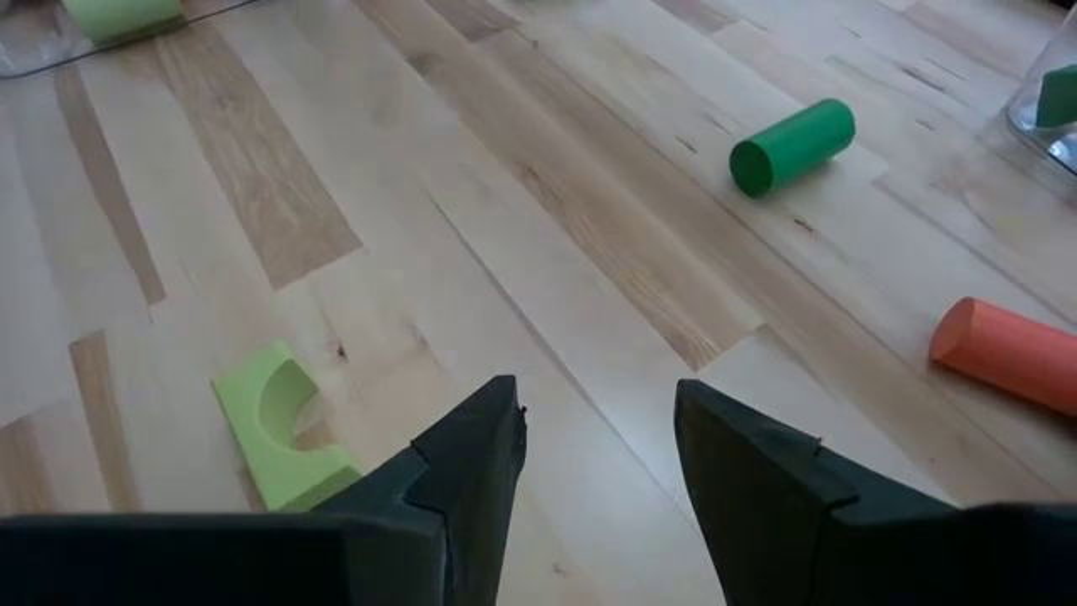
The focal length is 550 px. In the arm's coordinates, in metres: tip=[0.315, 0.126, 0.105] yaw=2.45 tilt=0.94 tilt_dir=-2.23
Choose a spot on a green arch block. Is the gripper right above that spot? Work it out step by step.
Green arch block: at (266, 388)
Spot straight below the gripper: (589, 521)
Offset right in the image: about -0.118 m
Offset up in the image: about 0.040 m
Image right, in the arm's axes = (cos(yaw), sin(yaw)) = (cos(2.45), sin(2.45)) = (-0.770, 0.638)
Image up, in the arm's axes = (-sin(yaw), cos(yaw)) = (-0.638, -0.770)
Move = offset right * image right + offset up * image up = -0.118 * (-0.770, 0.638) + 0.040 * (-0.638, -0.770) = (0.065, -0.106) m
Goal = tip + move = (0.315, 0.126) + (0.065, -0.106) = (0.380, 0.020) m
Length of the move = sqrt(0.065^2 + (-0.106)^2) = 0.124 m
Lined up (within 0.02 m)? 0.124 >= 0.02, so no
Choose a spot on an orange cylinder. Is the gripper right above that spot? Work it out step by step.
Orange cylinder: at (997, 345)
Spot straight below the gripper: (589, 521)
Offset right in the image: about 0.160 m
Offset up in the image: about 0.059 m
Image right, in the arm's axes = (cos(yaw), sin(yaw)) = (cos(2.45), sin(2.45)) = (-0.770, 0.638)
Image up, in the arm's axes = (-sin(yaw), cos(yaw)) = (-0.638, -0.770)
Move = offset right * image right + offset up * image up = 0.160 * (-0.770, 0.638) + 0.059 * (-0.638, -0.770) = (-0.161, 0.057) m
Goal = tip + move = (0.315, 0.126) + (-0.161, 0.057) = (0.154, 0.183) m
Length of the move = sqrt((-0.161)^2 + 0.057^2) = 0.171 m
Lined up (within 0.02 m)? 0.171 >= 0.02, so no
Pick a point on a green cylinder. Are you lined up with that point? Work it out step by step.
Green cylinder: at (776, 157)
Spot straight below the gripper: (589, 521)
Offset right in the image: about 0.097 m
Offset up in the image: about 0.162 m
Image right, in the arm's axes = (cos(yaw), sin(yaw)) = (cos(2.45), sin(2.45)) = (-0.770, 0.638)
Image up, in the arm's axes = (-sin(yaw), cos(yaw)) = (-0.638, -0.770)
Move = offset right * image right + offset up * image up = 0.097 * (-0.770, 0.638) + 0.162 * (-0.638, -0.770) = (-0.178, -0.063) m
Goal = tip + move = (0.315, 0.126) + (-0.178, -0.063) = (0.137, 0.063) m
Length of the move = sqrt((-0.178)^2 + (-0.063)^2) = 0.189 m
Lined up (within 0.02 m)? 0.189 >= 0.02, so no
